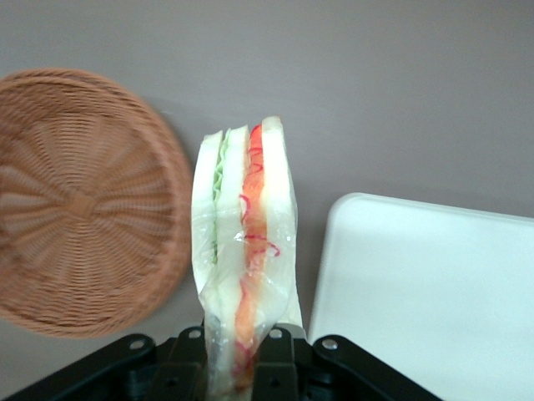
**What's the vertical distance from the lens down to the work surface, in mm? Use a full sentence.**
The camera is 393 mm above the work surface.

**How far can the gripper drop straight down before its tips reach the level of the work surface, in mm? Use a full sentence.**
To bring its tips level with the work surface, the hand must descend 237 mm.

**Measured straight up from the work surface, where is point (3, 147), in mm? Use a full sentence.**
Relative to the work surface, the height of point (3, 147) is 17 mm.

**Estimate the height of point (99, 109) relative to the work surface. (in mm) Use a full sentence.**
Point (99, 109) is 21 mm above the work surface.

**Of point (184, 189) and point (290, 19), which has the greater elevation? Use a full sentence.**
Of point (184, 189) and point (290, 19), point (184, 189) is higher.

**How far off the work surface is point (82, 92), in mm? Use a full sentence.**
Point (82, 92) is 44 mm above the work surface.

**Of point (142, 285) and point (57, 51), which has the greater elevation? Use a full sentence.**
Of point (142, 285) and point (57, 51), point (142, 285) is higher.

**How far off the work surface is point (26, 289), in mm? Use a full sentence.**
Relative to the work surface, the height of point (26, 289) is 26 mm.

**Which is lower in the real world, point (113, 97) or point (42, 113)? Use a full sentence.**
Of point (113, 97) and point (42, 113), point (42, 113) is lower.

